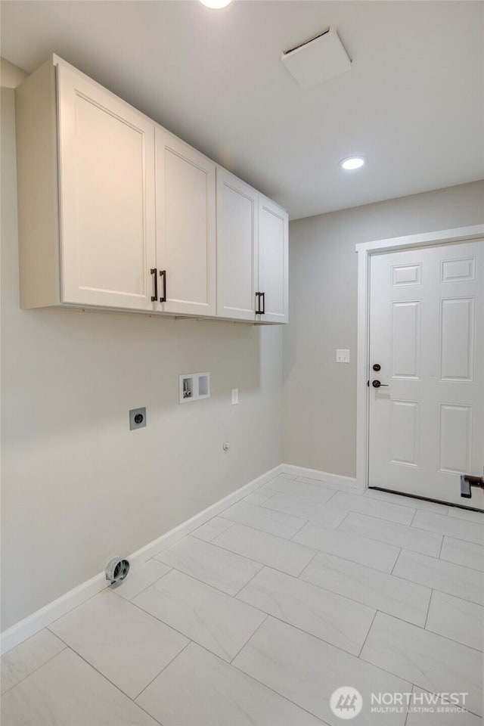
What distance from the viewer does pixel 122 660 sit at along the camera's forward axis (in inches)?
58.6

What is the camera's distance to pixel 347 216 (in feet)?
10.4

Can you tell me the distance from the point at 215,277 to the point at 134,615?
178 centimetres

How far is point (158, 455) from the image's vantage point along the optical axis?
2246 millimetres

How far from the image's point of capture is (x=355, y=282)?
3.16 m

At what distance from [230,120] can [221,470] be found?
229cm

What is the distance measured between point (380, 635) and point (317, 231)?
9.69 ft

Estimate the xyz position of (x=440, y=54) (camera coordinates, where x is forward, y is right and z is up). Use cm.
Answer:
(152, 83, 128)

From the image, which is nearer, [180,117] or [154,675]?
[154,675]

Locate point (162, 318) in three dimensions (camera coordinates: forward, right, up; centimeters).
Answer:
(224, -48, 28)

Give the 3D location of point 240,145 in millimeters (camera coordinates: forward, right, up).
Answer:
(2188, -11, 1301)

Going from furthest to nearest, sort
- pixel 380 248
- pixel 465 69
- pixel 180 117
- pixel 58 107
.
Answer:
pixel 380 248 → pixel 180 117 → pixel 465 69 → pixel 58 107

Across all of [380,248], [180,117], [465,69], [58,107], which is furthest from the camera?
[380,248]

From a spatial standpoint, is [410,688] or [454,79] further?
[454,79]

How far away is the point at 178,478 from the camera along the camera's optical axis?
2.40 metres

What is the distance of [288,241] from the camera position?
325 centimetres

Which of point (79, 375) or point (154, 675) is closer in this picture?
point (154, 675)

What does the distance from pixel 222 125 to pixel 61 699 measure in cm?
267

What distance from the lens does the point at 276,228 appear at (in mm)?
2750

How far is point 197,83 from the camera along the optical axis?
1668 millimetres

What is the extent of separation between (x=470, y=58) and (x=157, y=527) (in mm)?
2831

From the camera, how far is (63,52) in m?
1.49

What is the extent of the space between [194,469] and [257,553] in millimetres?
677
